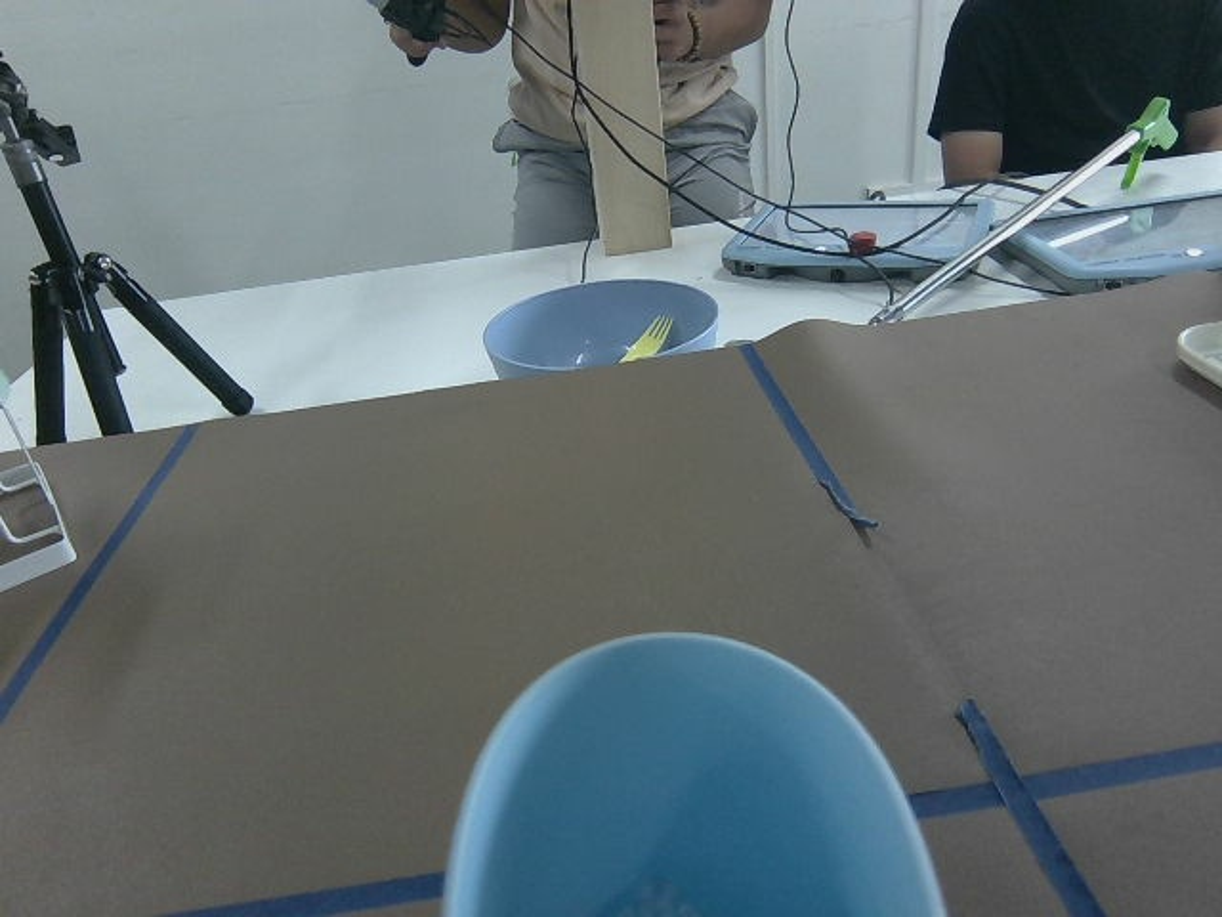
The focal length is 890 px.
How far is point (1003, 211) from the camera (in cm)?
107.9
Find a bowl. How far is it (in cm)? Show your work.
Position in the image: (579, 325)
Opposite edges: (483, 340), (716, 306)
Size in pixels = sqrt((716 - 483)^2 + (340 - 306)^2) = 235 px
Real size ≈ 19.6 cm
Depth = focal length * real size / size in pixels = 890 * 19.6 / 235 = 74.2 cm
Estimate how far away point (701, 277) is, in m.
1.072
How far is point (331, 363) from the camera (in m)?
0.972
